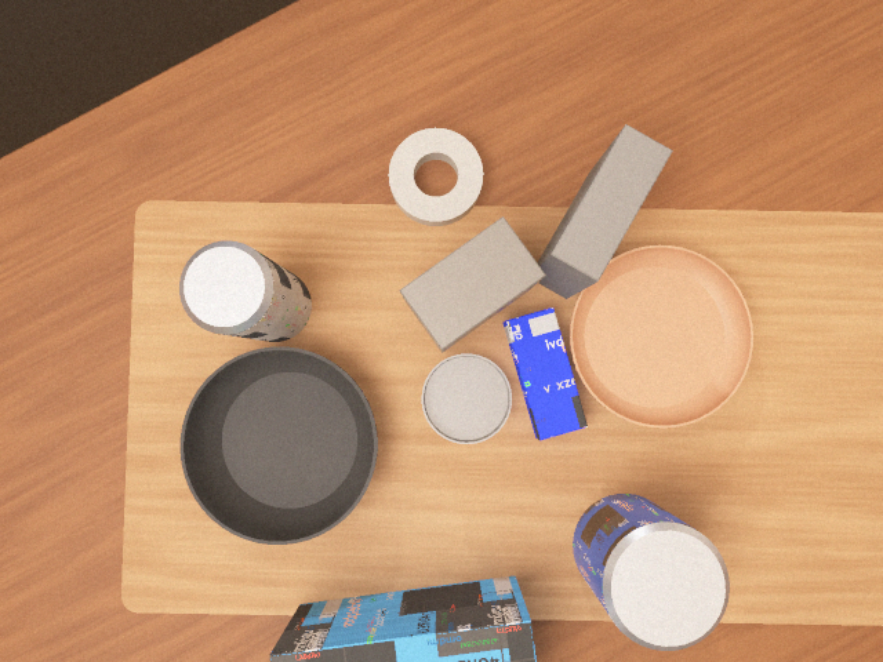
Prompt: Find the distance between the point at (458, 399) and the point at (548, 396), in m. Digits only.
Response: 0.07

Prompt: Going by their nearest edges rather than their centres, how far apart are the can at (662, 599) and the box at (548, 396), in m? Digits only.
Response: 0.05

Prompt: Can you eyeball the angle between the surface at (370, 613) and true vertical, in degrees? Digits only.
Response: 0

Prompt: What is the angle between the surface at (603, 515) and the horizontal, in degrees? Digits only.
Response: 90

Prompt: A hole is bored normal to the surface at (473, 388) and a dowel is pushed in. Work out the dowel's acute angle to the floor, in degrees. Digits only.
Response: 90

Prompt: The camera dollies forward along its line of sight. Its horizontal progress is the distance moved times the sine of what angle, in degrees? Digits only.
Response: 3

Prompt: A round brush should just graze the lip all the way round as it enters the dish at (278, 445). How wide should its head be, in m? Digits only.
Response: 0.13

